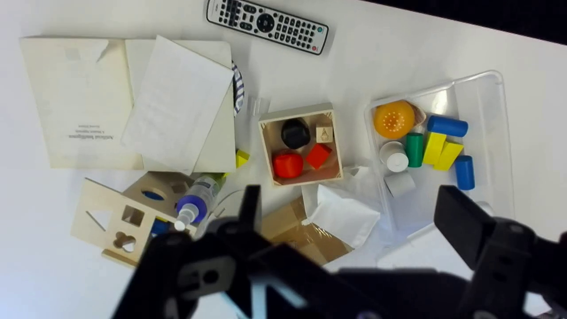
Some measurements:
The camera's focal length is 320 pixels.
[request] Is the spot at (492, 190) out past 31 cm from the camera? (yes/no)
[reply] Yes
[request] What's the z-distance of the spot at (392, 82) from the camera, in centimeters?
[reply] 59.4 cm
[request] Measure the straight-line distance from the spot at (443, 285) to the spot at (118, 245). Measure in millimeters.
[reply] 610 mm
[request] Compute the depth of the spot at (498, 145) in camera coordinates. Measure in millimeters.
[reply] 611 mm
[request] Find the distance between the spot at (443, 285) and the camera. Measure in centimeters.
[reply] 9.0 cm
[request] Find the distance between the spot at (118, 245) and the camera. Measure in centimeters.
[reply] 58.1 cm
